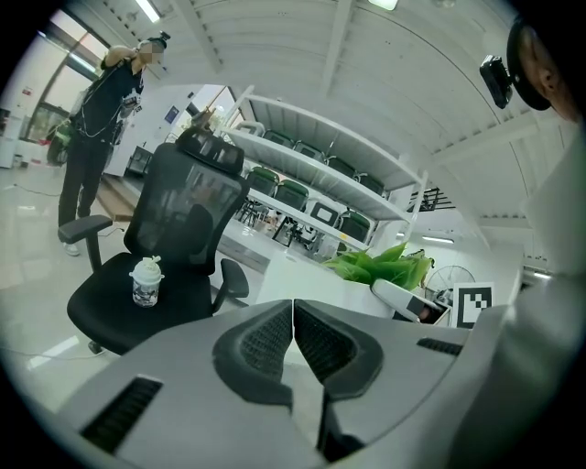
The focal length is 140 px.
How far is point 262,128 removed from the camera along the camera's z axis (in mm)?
1196

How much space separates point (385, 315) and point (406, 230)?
1.317 metres

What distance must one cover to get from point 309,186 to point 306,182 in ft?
0.213

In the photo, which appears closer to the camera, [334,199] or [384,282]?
[384,282]

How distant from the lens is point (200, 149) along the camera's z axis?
0.584 m

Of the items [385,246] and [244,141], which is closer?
[244,141]

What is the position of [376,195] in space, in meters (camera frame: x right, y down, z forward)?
(0.727, -0.292, 1.071)

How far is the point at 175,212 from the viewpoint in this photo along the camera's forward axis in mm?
567

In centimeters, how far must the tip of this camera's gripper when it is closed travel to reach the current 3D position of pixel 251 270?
170.9

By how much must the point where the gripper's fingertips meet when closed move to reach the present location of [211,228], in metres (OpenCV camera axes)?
(-0.423, -0.059, 0.548)

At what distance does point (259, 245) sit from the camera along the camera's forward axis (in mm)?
1248

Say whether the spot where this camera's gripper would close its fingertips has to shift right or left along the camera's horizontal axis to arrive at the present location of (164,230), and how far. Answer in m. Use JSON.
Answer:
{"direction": "left", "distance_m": 0.637}

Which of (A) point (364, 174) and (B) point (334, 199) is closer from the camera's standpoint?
(A) point (364, 174)

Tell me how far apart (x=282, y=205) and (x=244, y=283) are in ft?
2.429

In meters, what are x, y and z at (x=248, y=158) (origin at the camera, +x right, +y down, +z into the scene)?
(-0.551, -0.900, 1.621)

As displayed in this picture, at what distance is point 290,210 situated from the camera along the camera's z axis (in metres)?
1.084

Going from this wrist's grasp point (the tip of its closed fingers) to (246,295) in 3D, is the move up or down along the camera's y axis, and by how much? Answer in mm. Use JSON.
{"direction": "down", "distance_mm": 157}

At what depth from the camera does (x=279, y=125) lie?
4.514ft

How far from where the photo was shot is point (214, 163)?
637 mm

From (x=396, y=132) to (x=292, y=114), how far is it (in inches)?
66.30

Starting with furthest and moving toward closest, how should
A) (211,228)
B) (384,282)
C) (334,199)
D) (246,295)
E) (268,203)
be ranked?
(334,199)
(268,203)
(211,228)
(246,295)
(384,282)

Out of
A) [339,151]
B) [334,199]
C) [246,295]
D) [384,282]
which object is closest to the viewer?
[384,282]

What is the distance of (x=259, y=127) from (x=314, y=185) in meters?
0.864

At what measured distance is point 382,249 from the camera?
5.081ft

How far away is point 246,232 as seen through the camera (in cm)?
144.1

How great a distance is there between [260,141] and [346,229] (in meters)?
1.073

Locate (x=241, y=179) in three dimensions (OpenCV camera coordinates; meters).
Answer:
(-0.282, -0.282, 0.726)
